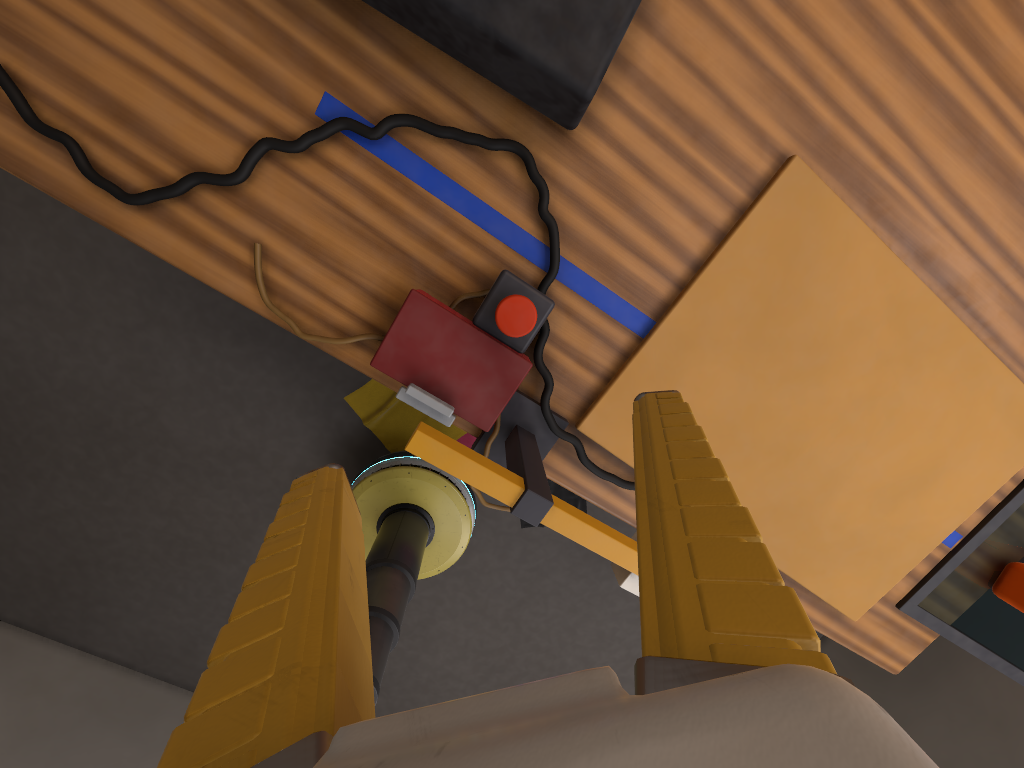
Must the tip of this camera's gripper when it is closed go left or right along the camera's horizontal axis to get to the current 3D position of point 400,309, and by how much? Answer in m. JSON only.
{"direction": "left", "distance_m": 0.161}

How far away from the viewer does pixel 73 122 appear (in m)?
0.547

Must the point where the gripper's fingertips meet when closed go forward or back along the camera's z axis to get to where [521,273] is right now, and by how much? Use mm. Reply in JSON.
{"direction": "forward", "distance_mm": 465}

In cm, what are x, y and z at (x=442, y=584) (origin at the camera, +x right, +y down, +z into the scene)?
(-30.8, 88.9, 170.3)

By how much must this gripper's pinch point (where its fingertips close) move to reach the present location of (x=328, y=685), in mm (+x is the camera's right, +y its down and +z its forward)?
(-23, 19, -102)

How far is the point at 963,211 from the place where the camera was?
64.1 cm

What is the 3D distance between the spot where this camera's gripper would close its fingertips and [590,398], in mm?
547

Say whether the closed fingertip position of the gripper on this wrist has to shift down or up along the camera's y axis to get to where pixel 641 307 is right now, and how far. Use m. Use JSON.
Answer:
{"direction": "up", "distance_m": 0.162}

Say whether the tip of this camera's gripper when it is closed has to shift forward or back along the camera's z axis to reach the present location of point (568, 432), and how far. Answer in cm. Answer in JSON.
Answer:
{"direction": "forward", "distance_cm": 51.4}

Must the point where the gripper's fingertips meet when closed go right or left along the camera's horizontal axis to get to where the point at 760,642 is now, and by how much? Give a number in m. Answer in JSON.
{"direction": "right", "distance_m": 0.042}

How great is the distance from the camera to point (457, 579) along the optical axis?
1701 mm

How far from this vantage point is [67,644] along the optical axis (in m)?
1.685

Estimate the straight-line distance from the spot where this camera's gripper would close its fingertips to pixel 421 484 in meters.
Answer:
1.190

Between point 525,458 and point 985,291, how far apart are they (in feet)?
2.853

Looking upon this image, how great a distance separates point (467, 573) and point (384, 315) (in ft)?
4.668

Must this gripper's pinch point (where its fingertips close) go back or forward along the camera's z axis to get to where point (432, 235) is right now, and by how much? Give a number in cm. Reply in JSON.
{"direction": "forward", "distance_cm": 44.3}

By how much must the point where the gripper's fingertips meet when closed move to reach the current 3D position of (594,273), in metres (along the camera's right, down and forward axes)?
(0.144, -0.215, 0.471)

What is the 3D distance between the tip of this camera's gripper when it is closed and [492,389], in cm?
45.6

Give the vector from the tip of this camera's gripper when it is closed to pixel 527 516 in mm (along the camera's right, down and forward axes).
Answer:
(26, 132, 307)

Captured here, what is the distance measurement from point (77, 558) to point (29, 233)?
4.168ft
